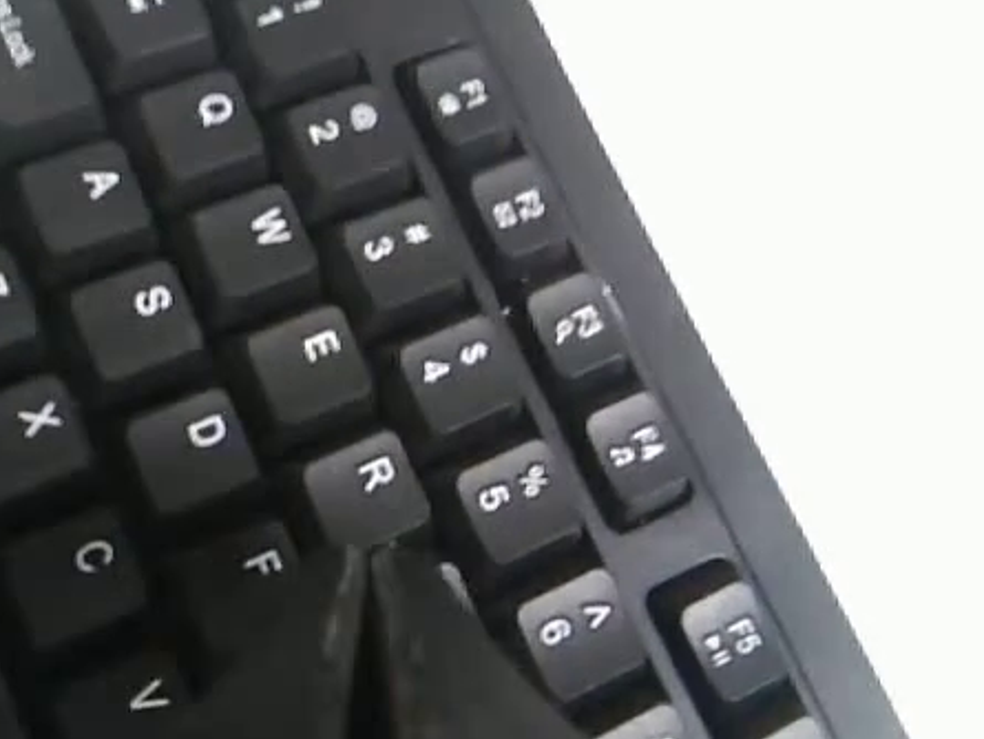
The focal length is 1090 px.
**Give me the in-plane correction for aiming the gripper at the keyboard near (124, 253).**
3.2 cm to the left; 3.7 cm up

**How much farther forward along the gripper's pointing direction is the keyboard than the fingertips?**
4.5 cm

